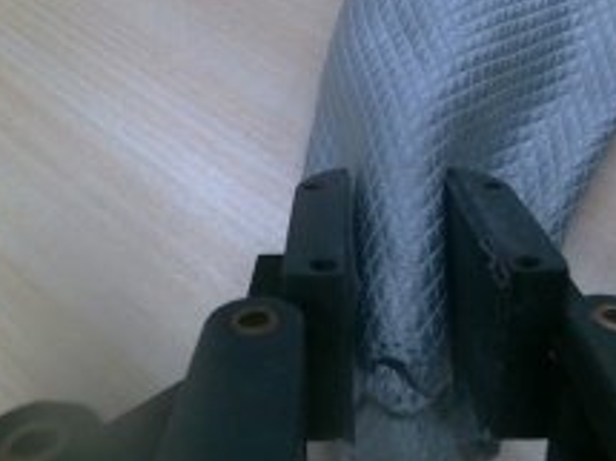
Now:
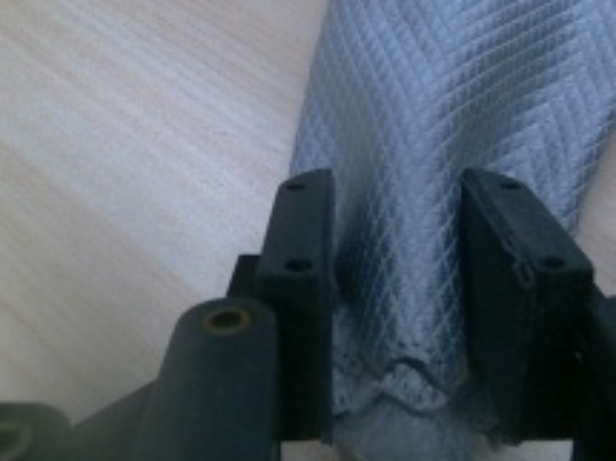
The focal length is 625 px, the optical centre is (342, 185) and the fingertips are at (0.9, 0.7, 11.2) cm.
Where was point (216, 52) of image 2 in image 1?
[192, 130]
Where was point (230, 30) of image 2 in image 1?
[208, 105]
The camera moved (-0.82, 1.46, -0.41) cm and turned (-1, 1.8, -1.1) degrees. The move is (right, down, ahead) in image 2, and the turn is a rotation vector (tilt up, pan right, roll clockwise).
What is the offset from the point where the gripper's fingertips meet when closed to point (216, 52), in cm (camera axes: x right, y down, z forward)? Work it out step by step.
Match in image 1: (192, 130)
Lens distortion: small
With the camera's turn undone = (192, 130) rotated by (1, -1.8, 1.1) degrees = (172, 115)
Shift in y = 115 - 52 = 63 px
Pixels from centre = 115 - 185 = -70 px
Depth = (focal length × move down - pixels from centre × move ahead) / shift = (625 × 1.46 - (-70) × (-0.41)) / 63 = (912.5 - 28.7) / 63 = 883.8 / 63 = 14.0 cm
Right of the camera = (x - centre x) × depth / focal length = (216 - 342) × 14.0 / 625 = -2.8 cm
Down from the camera = (y - centre y) × depth / focal length = (52 - 185) × 14.0 / 625 = -3.0 cm
Offset = (right, down, depth) - fingertips = (-2.8, -3.0, 14.0) - (0.9, 0.7, 11.2) = (-3.7, -3.7, 2.8) cm
Between the fingers? no
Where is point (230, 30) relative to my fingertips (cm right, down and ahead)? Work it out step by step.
Match in image 1: (208, 105)
Lens distortion: small
With the camera's turn undone = (208, 105) rotated by (1, -1.8, 1.1) degrees = (189, 90)
Shift in y = 90 - 30 = 60 px
Pixels from centre = 90 - 185 = -95 px
Depth = (focal length × move down - pixels from centre × move ahead) / shift = (625 × 1.46 - (-95) × (-0.41)) / 60 = (912.5 - 38.95) / 60 = 873.55 / 60 = 14.6 cm
Right of the camera = (x - centre x) × depth / focal length = (230 - 342) × 14.6 / 625 = -2.6 cm
Down from the camera = (y - centre y) × depth / focal length = (30 - 185) × 14.6 / 625 = -3.6 cm
Offset = (right, down, depth) - fingertips = (-2.6, -3.6, 14.6) - (0.9, 0.7, 11.2) = (-3.5, -4.3, 3.4) cm
Between the fingers? no
